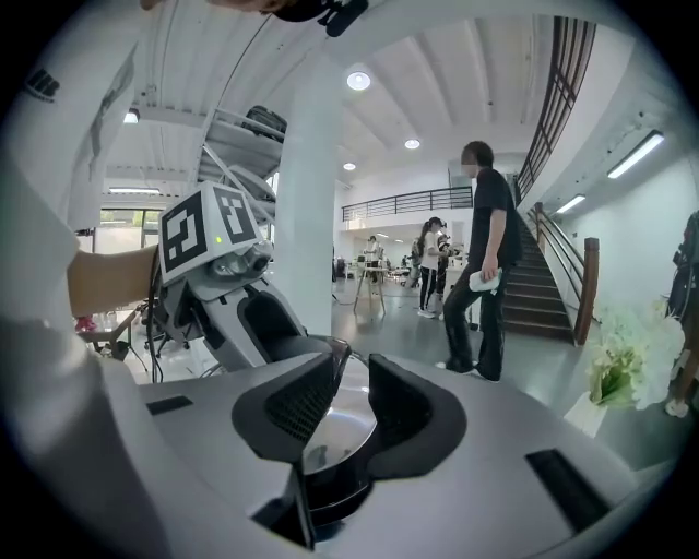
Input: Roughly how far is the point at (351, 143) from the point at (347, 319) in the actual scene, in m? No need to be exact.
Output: Straight line: 7.15 metres.
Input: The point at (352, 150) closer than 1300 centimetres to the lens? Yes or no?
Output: yes
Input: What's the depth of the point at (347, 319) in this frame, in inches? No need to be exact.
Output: Estimated at 94 inches.
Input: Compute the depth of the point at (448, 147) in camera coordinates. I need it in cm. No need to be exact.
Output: 486 centimetres.
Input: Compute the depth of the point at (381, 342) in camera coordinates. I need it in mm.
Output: Estimated at 1721 millimetres.
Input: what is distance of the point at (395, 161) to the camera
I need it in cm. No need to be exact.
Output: The point at (395, 161) sits about 622 centimetres away.
